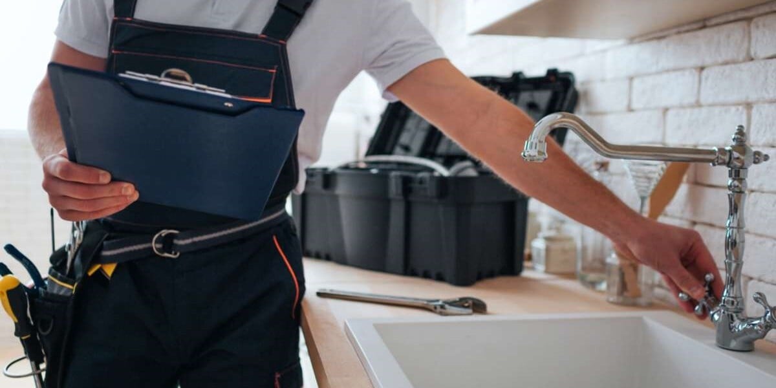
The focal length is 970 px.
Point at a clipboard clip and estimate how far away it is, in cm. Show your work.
Position in the image: (175, 81)
Edge pixels: (119, 74), (232, 96)
Size in pixels = √((232 - 119)² + (96 - 74)²) = 115 px
Actual size ≈ 14.6 cm
Depth = focal length · actual size / size in pixels = 970 · 14.6 / 115 = 123.1 cm
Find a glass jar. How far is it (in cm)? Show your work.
Position in the image: (628, 282)
Edge pixels: (606, 257), (649, 304)
Size in pixels = √((649 - 606)² + (304 - 257)²) = 64 px
Actual size ≈ 10.0 cm
Depth = focal length · actual size / size in pixels = 970 · 10.0 / 64 = 151.6 cm
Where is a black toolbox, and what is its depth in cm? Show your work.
Position in the image: (425, 197)
Edge pixels: (304, 253), (565, 134)
Size in pixels = √((565 - 304)² + (253 - 134)²) = 287 px
Actual size ≈ 51.6 cm
Depth = focal length · actual size / size in pixels = 970 · 51.6 / 287 = 174.4 cm
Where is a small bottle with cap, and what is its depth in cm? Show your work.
Position in the image: (554, 251)
Edge pixels: (544, 230), (565, 274)
Size in pixels = √((565 - 544)² + (274 - 230)²) = 49 px
Actual size ≈ 8.8 cm
Depth = focal length · actual size / size in pixels = 970 · 8.8 / 49 = 174.2 cm
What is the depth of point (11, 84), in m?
2.126
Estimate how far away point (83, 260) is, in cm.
135.1
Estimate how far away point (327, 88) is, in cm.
146.5
